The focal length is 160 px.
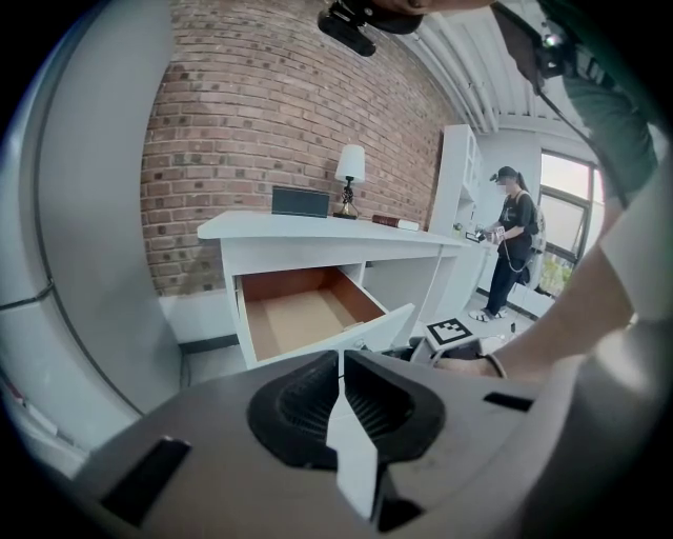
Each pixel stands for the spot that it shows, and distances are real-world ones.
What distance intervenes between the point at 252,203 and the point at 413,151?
1.340 m

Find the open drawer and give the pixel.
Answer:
(306, 311)

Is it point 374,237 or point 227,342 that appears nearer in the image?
point 374,237

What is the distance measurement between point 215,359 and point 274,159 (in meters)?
1.099

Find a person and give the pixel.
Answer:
(515, 237)

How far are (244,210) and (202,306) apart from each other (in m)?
0.532

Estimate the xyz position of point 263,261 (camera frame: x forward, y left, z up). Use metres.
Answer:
(0.269, 0.136, 0.016)

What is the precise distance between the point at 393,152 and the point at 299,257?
1207mm

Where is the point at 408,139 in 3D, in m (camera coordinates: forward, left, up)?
(1.020, -0.570, 1.076)

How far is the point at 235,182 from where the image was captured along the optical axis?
0.578 metres

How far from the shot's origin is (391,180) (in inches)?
42.75

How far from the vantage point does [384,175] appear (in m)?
1.028

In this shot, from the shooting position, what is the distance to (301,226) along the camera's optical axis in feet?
0.954

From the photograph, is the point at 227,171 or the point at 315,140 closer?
the point at 227,171

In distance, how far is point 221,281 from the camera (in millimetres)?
695

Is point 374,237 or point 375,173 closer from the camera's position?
point 374,237

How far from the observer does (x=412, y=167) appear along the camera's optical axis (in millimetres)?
1162

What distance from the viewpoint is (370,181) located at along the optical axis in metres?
0.986

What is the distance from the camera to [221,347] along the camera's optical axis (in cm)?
75.6

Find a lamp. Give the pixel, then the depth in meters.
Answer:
(349, 170), 0.700 meters
